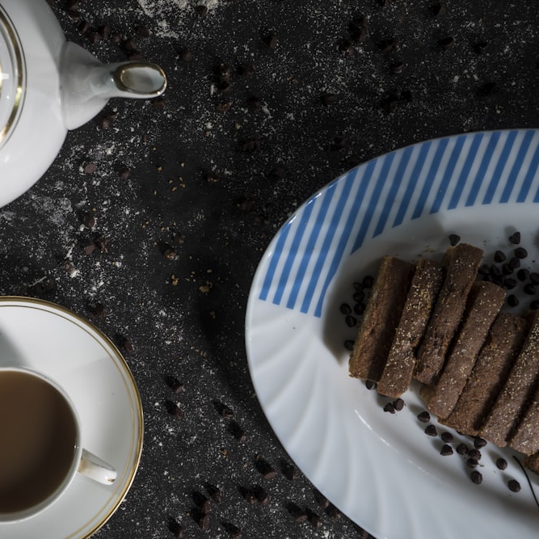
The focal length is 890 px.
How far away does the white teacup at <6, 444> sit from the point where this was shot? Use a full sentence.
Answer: From the lens, the white teacup at <6, 444> is about 48.5 cm away.
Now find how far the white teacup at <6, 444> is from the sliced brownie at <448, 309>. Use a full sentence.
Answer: distance from the sliced brownie at <448, 309> to the white teacup at <6, 444> is roughly 25.7 cm
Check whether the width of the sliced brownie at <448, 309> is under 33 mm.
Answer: yes
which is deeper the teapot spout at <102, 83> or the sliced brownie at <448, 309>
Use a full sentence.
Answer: Of the pair the teapot spout at <102, 83> and the sliced brownie at <448, 309>, the one farther out is the sliced brownie.
